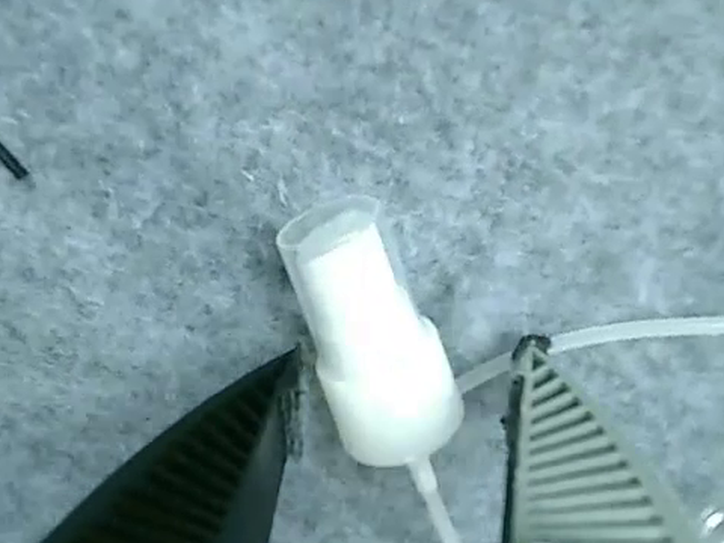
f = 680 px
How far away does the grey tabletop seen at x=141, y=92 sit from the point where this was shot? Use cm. 10.5
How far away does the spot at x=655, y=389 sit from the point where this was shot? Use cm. 13.2
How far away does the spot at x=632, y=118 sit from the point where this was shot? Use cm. 10.6
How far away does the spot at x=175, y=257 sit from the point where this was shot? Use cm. 12.0
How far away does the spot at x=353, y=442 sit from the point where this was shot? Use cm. 11.7
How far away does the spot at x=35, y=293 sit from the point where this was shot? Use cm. 12.5
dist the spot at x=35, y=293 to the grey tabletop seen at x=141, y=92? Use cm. 4.6
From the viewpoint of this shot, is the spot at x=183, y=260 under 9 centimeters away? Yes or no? No.
